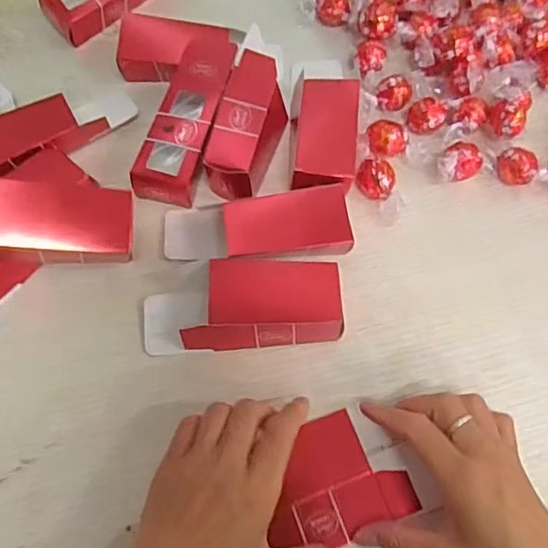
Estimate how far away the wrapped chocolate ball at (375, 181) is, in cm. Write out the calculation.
Edge pixels: (375, 157), (375, 200)
Actual size ≈ 3.3 cm
Size in the image = 200 − 157 = 43 px
Focal length ≈ 560 px
Depth = focal length × actual size ÷ size in the image = 560 × 3.3 ÷ 43 = 43.0 cm
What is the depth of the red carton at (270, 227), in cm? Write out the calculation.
Edge pixels: (163, 227), (349, 219)
Actual size ≈ 13.7 cm
Size in the image = √((349 − 163)² + (227 − 219)²) = 186 px
Depth = focal length × actual size ÷ size in the image = 560 × 13.7 ÷ 186 = 41.2 cm
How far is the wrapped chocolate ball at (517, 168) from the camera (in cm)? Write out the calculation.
Edge pixels: (495, 166), (539, 166)
Actual size ≈ 3.5 cm
Size in the image = 539 − 495 = 44 px
Depth = focal length × actual size ÷ size in the image = 560 × 3.5 ÷ 44 = 44.5 cm
